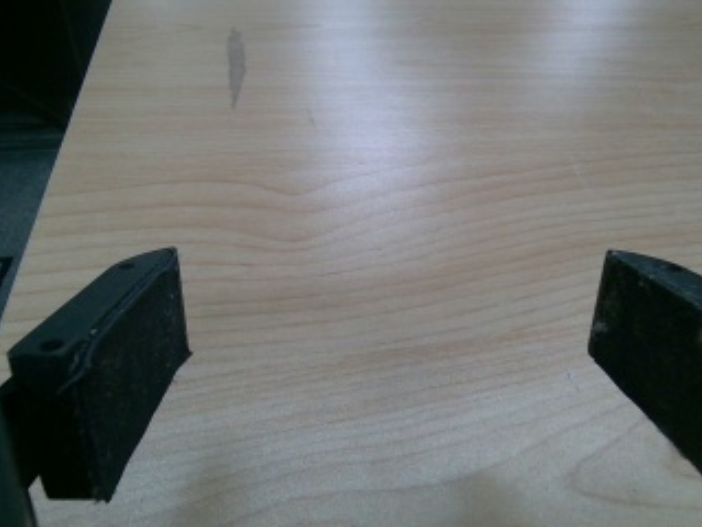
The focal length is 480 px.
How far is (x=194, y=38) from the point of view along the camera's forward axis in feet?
1.00

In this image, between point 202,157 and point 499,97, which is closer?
point 202,157

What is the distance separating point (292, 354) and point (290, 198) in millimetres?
77

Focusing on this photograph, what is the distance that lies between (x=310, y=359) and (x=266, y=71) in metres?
0.19

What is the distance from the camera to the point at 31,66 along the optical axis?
47.23 inches

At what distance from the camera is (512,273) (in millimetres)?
185

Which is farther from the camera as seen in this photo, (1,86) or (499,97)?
(1,86)

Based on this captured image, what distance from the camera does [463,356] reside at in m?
0.16

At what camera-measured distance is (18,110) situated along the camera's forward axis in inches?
50.15

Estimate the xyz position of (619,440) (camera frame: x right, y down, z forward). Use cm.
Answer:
(8.0, 5.3, 14.3)

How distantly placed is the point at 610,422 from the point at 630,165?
0.472 ft

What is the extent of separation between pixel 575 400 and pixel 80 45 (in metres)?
1.43

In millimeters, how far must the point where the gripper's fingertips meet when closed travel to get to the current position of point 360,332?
53

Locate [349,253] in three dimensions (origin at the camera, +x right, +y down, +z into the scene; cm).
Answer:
(-0.1, -0.4, 18.8)

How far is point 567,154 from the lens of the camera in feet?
0.79

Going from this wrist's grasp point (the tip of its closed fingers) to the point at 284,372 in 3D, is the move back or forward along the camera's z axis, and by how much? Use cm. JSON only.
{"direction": "forward", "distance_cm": 3.9}

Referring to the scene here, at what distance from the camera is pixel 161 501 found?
0.12 metres

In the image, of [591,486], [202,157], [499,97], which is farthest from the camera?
[499,97]

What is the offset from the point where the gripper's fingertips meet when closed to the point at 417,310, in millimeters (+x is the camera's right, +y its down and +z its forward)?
(17, 9, 58)

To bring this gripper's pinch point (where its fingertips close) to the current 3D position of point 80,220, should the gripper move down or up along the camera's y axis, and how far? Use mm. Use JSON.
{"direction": "up", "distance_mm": 25}

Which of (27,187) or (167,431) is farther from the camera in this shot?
(27,187)

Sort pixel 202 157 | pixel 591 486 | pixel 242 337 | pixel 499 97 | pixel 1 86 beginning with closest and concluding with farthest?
1. pixel 591 486
2. pixel 242 337
3. pixel 202 157
4. pixel 499 97
5. pixel 1 86

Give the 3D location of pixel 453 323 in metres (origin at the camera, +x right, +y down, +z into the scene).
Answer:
(0.036, 0.021, 0.169)

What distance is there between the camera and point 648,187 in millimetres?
224

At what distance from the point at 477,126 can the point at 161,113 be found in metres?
0.17

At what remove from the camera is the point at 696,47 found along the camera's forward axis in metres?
0.33

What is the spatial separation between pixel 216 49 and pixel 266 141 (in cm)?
10.6
